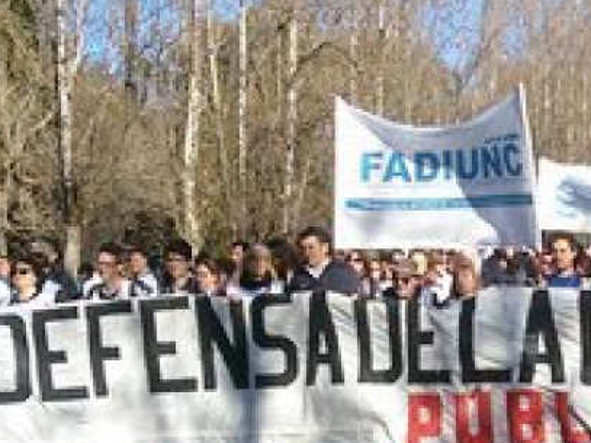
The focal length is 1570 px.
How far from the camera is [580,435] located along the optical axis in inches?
443

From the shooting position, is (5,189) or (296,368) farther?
(5,189)

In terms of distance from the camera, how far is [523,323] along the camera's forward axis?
11.6 m

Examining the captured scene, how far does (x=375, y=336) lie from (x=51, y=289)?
11.1ft

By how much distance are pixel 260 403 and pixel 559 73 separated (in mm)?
43524

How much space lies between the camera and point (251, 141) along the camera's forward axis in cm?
3146

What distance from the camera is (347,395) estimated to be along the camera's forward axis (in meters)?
12.0

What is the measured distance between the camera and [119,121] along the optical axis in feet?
114

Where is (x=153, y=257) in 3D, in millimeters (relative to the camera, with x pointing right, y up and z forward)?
(-3168, -840, 36513)

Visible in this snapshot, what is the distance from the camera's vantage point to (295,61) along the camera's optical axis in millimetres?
30873

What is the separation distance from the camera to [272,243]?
552 inches

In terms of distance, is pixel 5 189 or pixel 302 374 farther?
pixel 5 189

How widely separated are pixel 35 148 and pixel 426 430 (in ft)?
80.6

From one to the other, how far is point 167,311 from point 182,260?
1768 millimetres

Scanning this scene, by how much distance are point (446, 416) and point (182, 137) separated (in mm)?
19083

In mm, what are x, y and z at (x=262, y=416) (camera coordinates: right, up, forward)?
(-254, -1499, 12211)

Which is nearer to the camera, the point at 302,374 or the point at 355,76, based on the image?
the point at 302,374

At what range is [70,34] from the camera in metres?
26.9

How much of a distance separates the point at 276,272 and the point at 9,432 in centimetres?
275

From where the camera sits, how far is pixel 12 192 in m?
35.7

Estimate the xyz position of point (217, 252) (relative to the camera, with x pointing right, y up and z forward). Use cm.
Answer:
(-153, -62, 3203)
